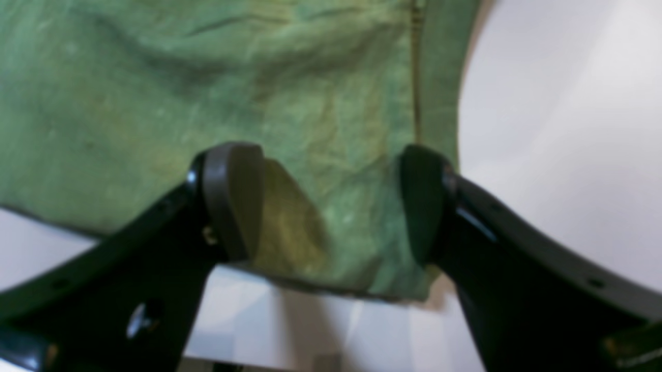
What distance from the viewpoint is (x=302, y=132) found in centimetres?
10.3

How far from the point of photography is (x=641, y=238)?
0.402ft

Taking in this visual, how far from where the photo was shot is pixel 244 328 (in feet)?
0.40

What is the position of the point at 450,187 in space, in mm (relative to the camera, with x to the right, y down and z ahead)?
(31, 0, 73)

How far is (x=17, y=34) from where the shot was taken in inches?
4.20

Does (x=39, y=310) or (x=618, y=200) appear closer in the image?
(x=39, y=310)

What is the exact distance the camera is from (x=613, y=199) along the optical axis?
0.400 feet

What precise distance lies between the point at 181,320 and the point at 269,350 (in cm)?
6.4

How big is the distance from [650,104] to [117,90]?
22.0 cm

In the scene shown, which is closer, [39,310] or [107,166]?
[39,310]

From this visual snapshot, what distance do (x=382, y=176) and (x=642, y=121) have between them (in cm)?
12.0

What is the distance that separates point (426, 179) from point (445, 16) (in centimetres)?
6.8

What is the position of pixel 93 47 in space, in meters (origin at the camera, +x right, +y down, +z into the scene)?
(-0.091, -0.053, 0.107)

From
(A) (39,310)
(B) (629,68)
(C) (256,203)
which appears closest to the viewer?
(A) (39,310)

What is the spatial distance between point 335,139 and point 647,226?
143mm

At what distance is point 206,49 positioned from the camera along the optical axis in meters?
0.10

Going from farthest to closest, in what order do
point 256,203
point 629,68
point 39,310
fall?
1. point 629,68
2. point 256,203
3. point 39,310

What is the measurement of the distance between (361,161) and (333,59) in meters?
0.04

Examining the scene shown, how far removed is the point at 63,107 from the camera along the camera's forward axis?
10.7 cm

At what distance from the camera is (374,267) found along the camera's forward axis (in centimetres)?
10.1

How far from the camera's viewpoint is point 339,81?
0.10 m

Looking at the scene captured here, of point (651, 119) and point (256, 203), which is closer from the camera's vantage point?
point (256, 203)

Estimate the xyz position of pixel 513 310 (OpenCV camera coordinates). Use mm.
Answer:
(39, 27, 60)
